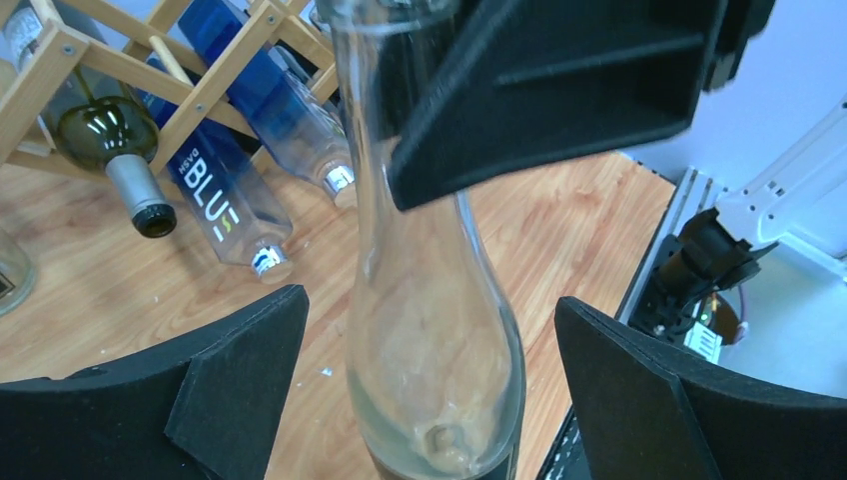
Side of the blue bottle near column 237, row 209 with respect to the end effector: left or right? Left.
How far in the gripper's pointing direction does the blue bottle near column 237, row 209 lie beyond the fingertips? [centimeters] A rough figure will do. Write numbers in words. Twenty centimetres.
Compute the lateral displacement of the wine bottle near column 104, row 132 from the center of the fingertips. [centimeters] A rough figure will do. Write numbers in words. Twenty-six centimetres to the left.
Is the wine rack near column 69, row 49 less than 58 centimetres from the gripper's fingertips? Yes.
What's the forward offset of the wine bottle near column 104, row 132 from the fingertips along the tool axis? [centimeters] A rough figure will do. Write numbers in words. Twenty centimetres.
